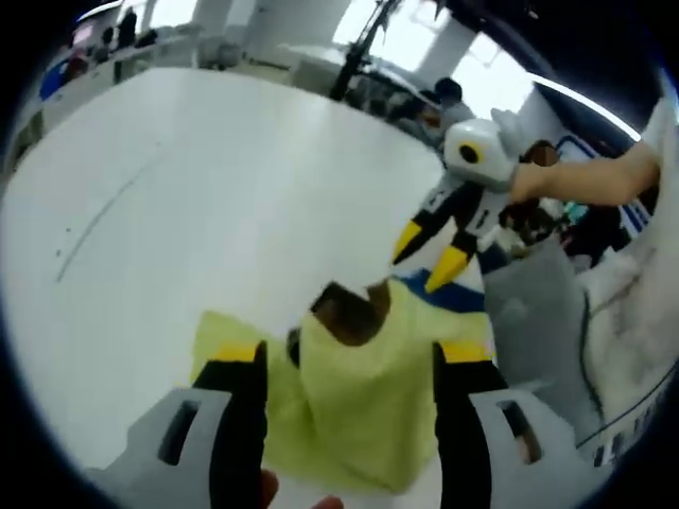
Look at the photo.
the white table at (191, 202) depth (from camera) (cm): 21.2
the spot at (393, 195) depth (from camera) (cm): 37.8
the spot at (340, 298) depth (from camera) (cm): 20.5
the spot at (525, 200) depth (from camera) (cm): 20.8
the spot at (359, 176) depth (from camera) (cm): 37.0
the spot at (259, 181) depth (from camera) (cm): 27.3
